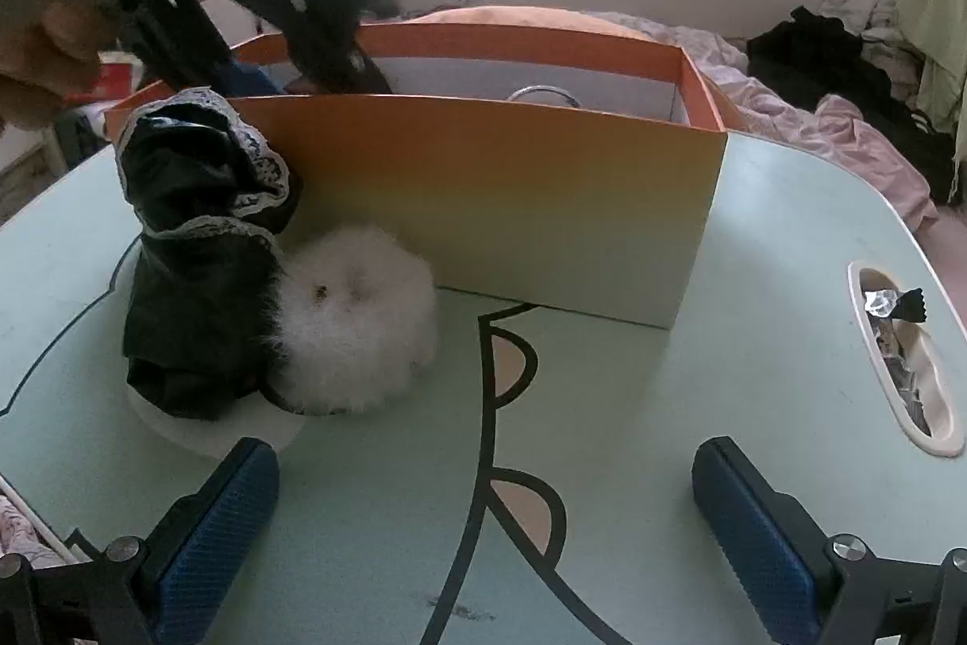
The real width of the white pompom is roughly 0.044m.
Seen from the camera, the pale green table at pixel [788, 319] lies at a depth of 0.156m.
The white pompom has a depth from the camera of 0.118m.
